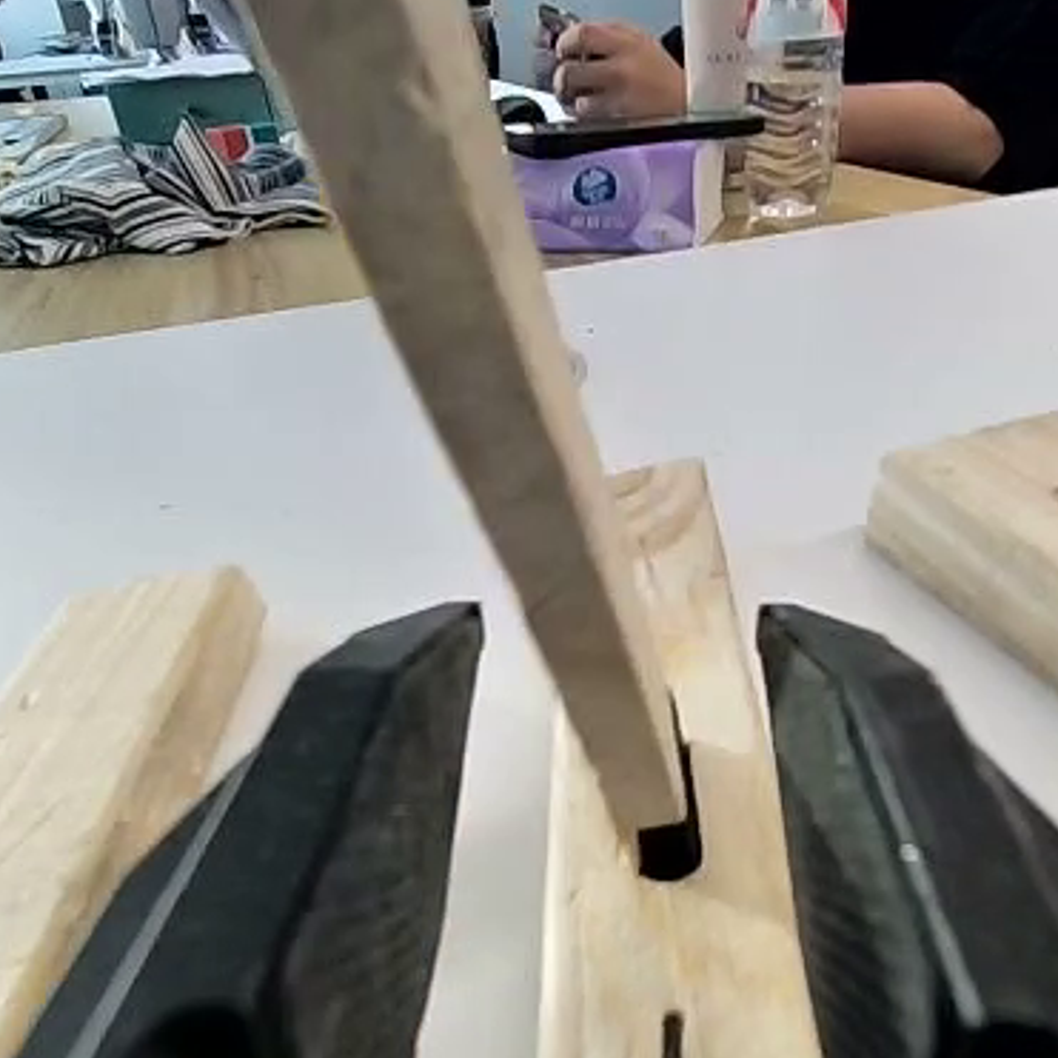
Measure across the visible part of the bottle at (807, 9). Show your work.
Real size ~ 6.1 cm
Endpoints: (748, 6), (845, 11)
Apparent size = sqrt((845 - 748)**2 + (11 - 6)**2) = 97 px
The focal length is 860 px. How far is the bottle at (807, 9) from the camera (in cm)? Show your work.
Distance = focal length * real size / apparent size = 860 * 6.1 / 97 = 54.1 cm
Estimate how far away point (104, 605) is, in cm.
18.3
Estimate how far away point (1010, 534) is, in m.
0.18
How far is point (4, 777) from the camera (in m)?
0.14
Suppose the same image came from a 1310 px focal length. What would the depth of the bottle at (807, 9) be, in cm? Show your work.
Distance = focal length * real size / apparent size = 1310 * 6.1 / 97 = 82.4 cm
